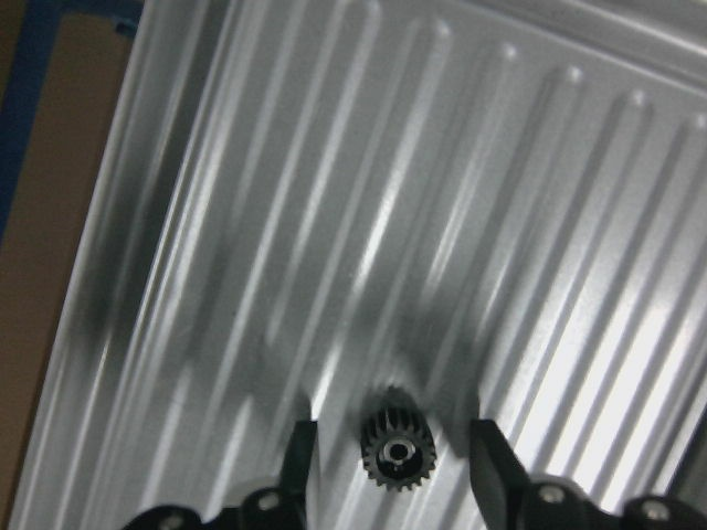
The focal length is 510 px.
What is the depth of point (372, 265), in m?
0.150
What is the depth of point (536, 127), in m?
0.143
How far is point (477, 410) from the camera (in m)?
0.157
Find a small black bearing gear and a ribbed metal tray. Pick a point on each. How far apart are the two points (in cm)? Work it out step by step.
Small black bearing gear: at (399, 453), depth ≈ 15.2 cm
Ribbed metal tray: at (440, 199), depth ≈ 14.6 cm
Difference across the image ≈ 7.5 cm
Depth difference = 15.2 - 14.6 = 0.6 cm
Straight-line distance = √(difference across the image² + depth difference²) = √(7.5² + 0.6²) = 7.5 cm
